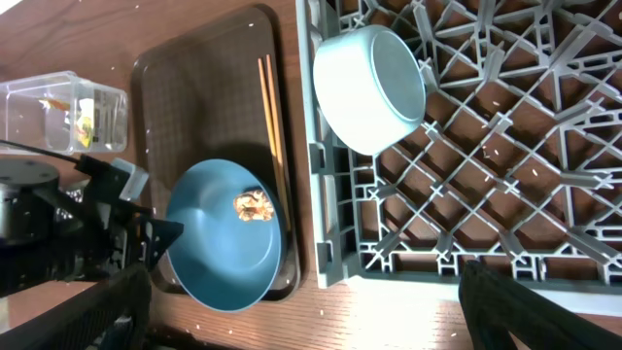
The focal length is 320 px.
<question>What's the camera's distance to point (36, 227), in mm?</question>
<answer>roughly 278 millimetres</answer>
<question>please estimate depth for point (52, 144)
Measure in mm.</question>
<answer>roughly 684 millimetres</answer>
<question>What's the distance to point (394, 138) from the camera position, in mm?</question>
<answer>roughly 268 millimetres</answer>
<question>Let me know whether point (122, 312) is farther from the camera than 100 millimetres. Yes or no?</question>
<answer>no</answer>
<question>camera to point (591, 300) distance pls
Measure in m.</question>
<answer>roughly 0.262 metres</answer>
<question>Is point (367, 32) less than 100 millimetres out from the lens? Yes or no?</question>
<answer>no</answer>
